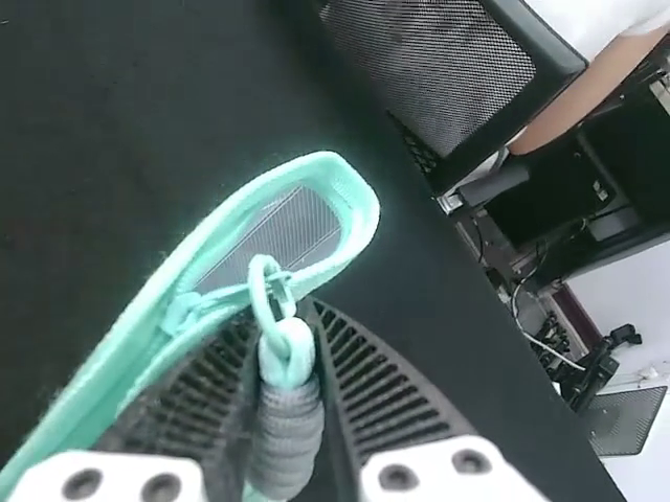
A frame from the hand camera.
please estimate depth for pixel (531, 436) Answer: 44.7 centimeters
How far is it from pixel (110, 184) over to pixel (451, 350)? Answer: 32.3 centimeters
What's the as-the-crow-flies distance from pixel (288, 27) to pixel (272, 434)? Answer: 50.3 centimeters
